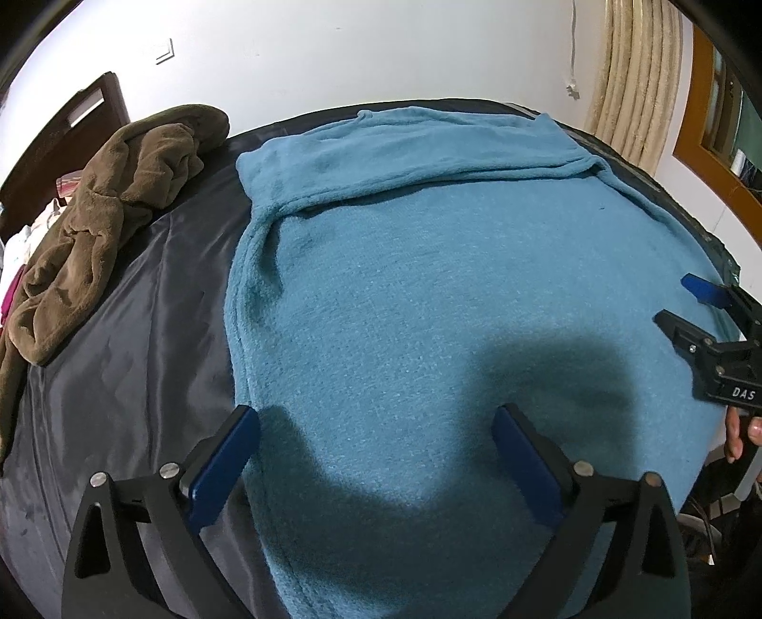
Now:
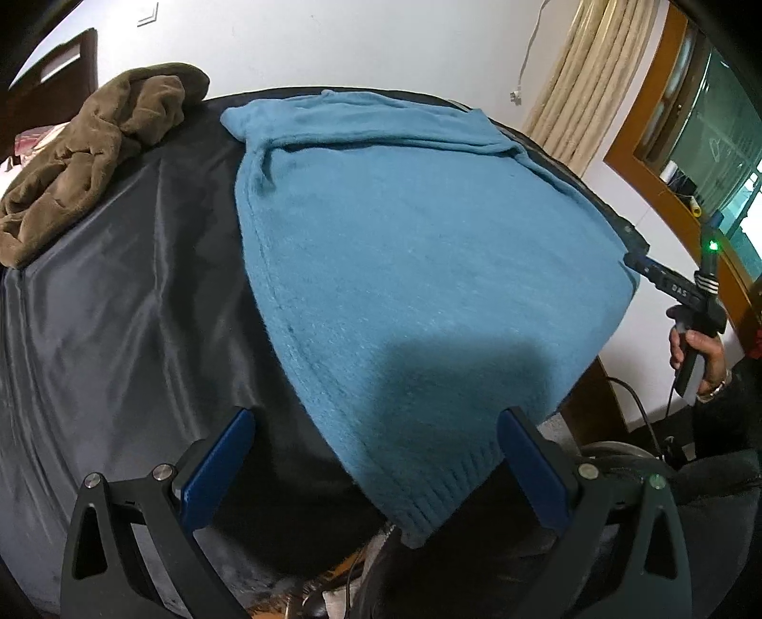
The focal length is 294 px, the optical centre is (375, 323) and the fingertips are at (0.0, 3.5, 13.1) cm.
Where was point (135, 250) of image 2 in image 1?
[128, 376]
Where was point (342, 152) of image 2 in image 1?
[378, 207]
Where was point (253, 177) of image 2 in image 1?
[244, 286]
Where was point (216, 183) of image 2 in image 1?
[217, 275]
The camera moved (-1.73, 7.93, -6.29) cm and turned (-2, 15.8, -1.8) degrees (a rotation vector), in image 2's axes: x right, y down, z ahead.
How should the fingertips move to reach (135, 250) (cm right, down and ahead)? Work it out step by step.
Match in image 1: (128, 376)
Lens distortion: too large to triangulate
Estimated depth ≈ 15.3 cm
Right of the camera ≈ -17.3 cm
Down from the camera ≈ -5.3 cm
Offset = (right, down, depth) − fingertips = (-17.3, -5.3, 15.3) − (0.0, 3.5, 13.1) = (-17.3, -8.8, 2.2) cm
If I closed now, would that point be between the fingertips? no
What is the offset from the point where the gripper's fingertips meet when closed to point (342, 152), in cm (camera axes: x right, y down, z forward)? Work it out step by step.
Match in image 1: (378, 207)
Lens distortion: too large to triangulate
Estimated depth ≈ 25.8 cm
Right of the camera ≈ -3.3 cm
Down from the camera ≈ -17.3 cm
Offset = (right, down, depth) − fingertips = (-3.3, -17.3, 25.8) − (0.0, 3.5, 13.1) = (-3.3, -20.8, 12.7) cm
If I closed now, would that point be between the fingertips? no
